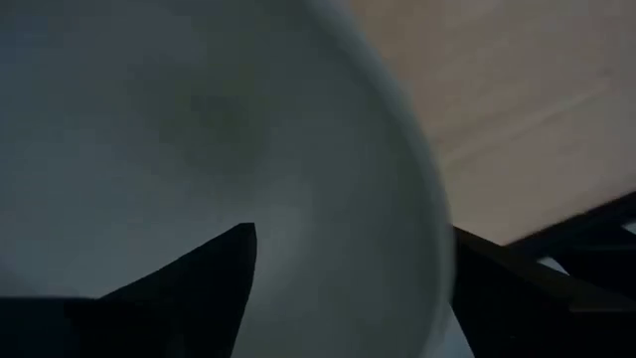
- What is the distance between the camera and the spot at (175, 48)? I need it in centimeters.
- That's 10.3 cm.
- What's the as-the-crow-flies distance from the spot at (446, 120) to the spot at (238, 317)? I need it in centimeters.
- It's about 9.5 cm.
- How far is the spot at (175, 48) to the spot at (336, 43)? I need it in centimeters.
- Around 5.2 cm, point to point.
- delta depth the spot at (446, 120) vs the spot at (238, 317)? I need it in centimeters.
- About 2.8 cm.
- Please report the distance between the lens and the spot at (336, 43). I need it in centimeters.
- 10.4 cm from the camera.
- The spot at (286, 320) from the spot at (535, 213), distance? I need it in centimeters.
- It's about 12.5 cm.
- Tell me the distance from the viewpoint to the spot at (79, 248). I need it in centimeters.
- Maybe 13.1 cm.
- distance from camera to the spot at (286, 320)? I need it in centimeters.
- That's 15.1 cm.
